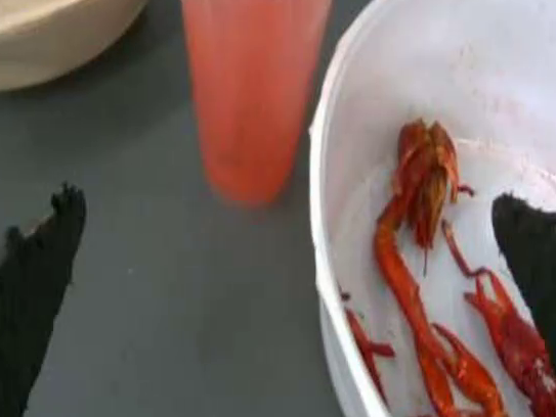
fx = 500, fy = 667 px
[request] How far would I have to move to get from the surface at column 366, row 391 to the surface at column 413, row 263 in a straight line in millimeters? Answer in a sentence.
[reply] The straight-line distance between the surface at column 366, row 391 and the surface at column 413, row 263 is 129mm.
[request] Quick one: the surface at column 247, row 15 nearer the lens than the surface at column 13, row 123?
[reply] yes
[request] How far back from the lens is the surface at column 77, row 18 in millimeters? Answer in a sentence.
[reply] The range from the camera to the surface at column 77, row 18 is 269mm.
[request] How far is the surface at column 377, row 348 from me, looking through this camera in millimeters? Answer in a sentence.
[reply] Relative to the camera, the surface at column 377, row 348 sits at a depth of 263mm.
[request] Tell me which of the surface at column 413, row 263 and the surface at column 366, row 391 sits nearer to the lens. Answer in a sentence.
[reply] In the comparison between the surface at column 413, row 263 and the surface at column 366, row 391, the closer to the camera is the surface at column 366, row 391.
[request] How much distance separates the camera from the surface at column 138, row 218 in millimeters? Answer in a sentence.
[reply] From the lens, the surface at column 138, row 218 is about 289mm away.
[request] The surface at column 77, row 18 and the surface at column 377, row 348: distance in millimeters? Answer in a sentence.
[reply] The segment joining the surface at column 77, row 18 and the surface at column 377, row 348 has a length of 210mm.
